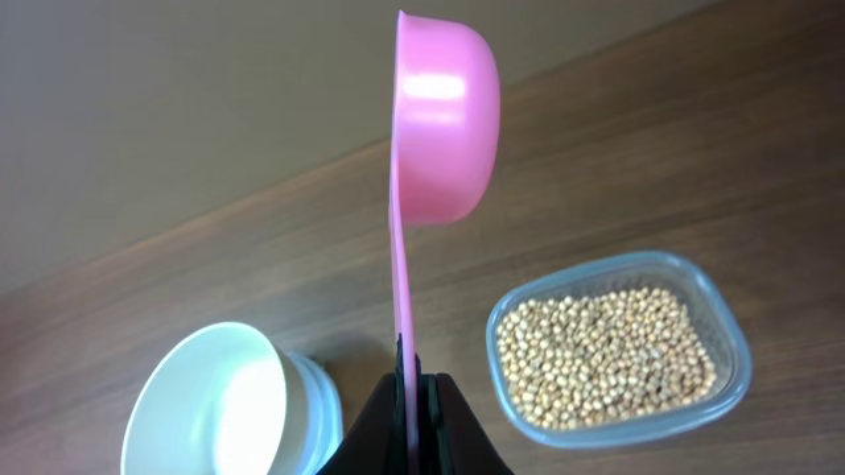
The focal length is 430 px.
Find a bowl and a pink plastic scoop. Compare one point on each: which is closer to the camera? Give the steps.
Bowl: at (638, 269), depth ~ 31.3 cm
Pink plastic scoop: at (446, 78), depth ~ 11.1 cm
Comparison: 11.1 < 31.3
Answer: pink plastic scoop
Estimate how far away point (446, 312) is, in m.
0.425
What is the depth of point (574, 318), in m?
0.329
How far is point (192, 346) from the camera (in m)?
0.396
